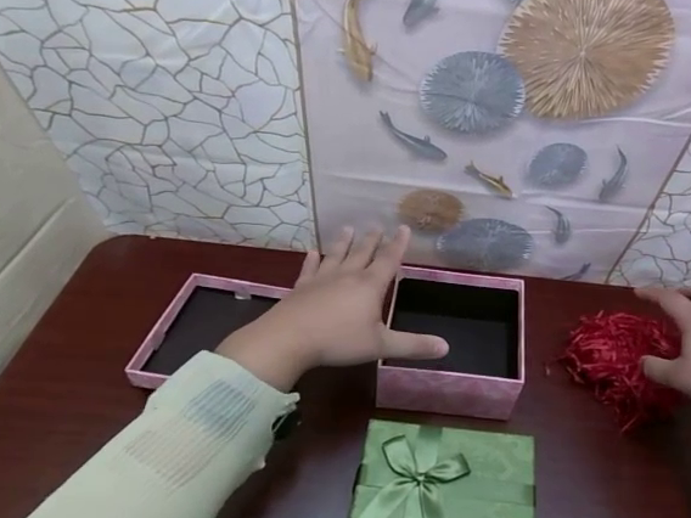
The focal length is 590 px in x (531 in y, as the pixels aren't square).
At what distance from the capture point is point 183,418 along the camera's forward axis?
1.426 feet

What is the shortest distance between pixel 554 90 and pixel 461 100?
0.294 feet

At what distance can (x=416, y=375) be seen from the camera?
0.584 m

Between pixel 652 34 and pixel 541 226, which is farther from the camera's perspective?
pixel 541 226

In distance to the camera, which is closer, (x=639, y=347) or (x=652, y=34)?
(x=652, y=34)

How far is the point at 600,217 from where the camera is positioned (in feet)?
2.143

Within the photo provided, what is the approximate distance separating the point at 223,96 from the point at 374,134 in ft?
0.489

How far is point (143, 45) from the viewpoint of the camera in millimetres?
577

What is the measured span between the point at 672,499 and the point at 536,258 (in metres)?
0.344

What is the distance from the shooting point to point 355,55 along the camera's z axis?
536 mm

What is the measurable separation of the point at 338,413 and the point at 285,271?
22.1 centimetres

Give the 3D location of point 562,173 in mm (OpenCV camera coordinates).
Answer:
(232, -103, 603)

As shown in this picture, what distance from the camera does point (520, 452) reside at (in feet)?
1.665

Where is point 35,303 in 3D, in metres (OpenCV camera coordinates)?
(-0.333, 0.053, 0.749)

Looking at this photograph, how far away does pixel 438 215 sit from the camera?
0.697 metres

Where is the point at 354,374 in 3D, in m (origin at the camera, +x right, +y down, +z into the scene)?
(0.012, 0.144, 0.686)

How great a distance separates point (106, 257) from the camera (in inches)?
32.65

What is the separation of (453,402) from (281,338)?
238mm

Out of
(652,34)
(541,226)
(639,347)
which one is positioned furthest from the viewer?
(541,226)

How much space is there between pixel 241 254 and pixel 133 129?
0.219m

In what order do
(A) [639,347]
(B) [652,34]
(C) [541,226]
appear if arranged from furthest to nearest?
(C) [541,226], (A) [639,347], (B) [652,34]

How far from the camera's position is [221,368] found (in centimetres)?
45.8

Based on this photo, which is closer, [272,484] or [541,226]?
[272,484]
